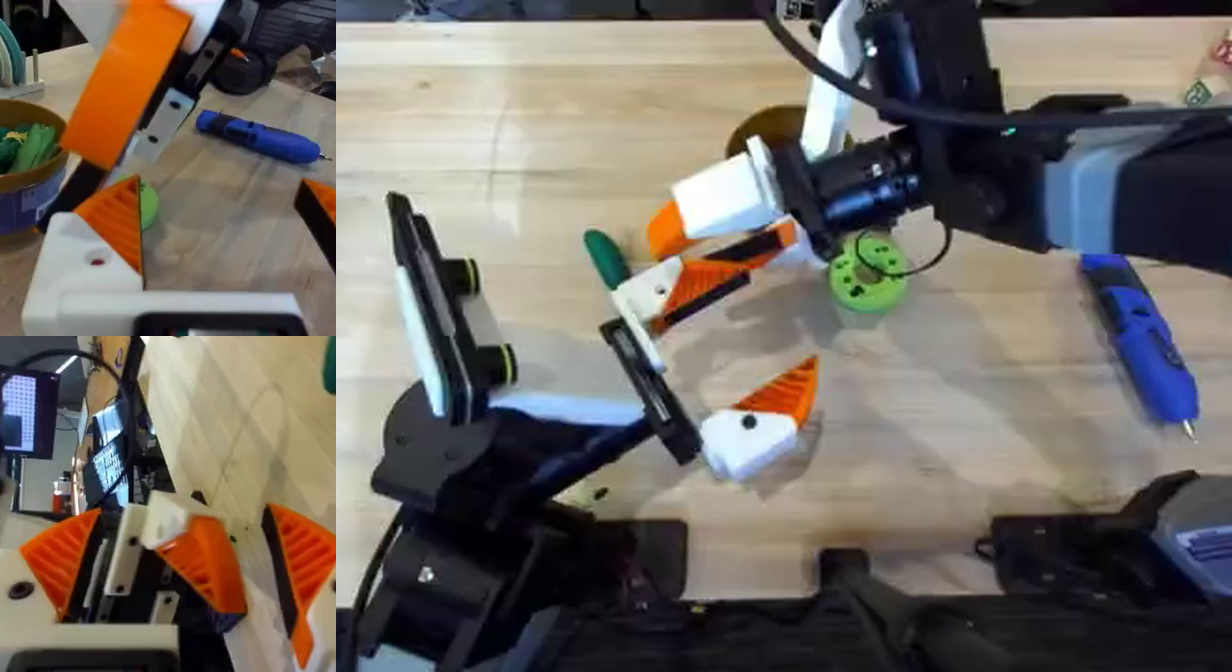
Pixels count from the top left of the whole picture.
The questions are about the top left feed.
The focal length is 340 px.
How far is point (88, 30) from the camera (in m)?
0.24
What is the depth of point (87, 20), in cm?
23.7
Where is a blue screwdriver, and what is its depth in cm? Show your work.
Pixel: (255, 135)
Edges: (257, 152), (264, 125)
Apparent size = sqrt((264 - 257)^2 + (152 - 125)^2) = 28 px
True size ≈ 4.4 cm
Depth = focal length * true size / apparent size = 340 * 4.4 / 28 = 53.4 cm
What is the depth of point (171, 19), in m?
0.12
